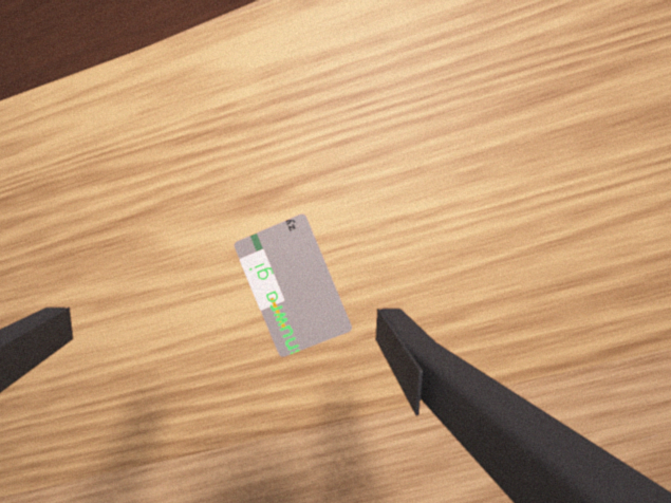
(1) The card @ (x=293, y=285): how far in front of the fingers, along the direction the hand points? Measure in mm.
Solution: about 121 millimeters
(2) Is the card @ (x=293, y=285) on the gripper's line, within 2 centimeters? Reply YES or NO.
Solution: NO
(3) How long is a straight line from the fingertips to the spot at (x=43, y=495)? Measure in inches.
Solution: about 10.9 inches
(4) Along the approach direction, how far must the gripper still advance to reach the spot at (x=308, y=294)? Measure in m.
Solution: about 0.119 meters
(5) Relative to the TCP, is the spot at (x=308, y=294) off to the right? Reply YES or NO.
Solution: YES
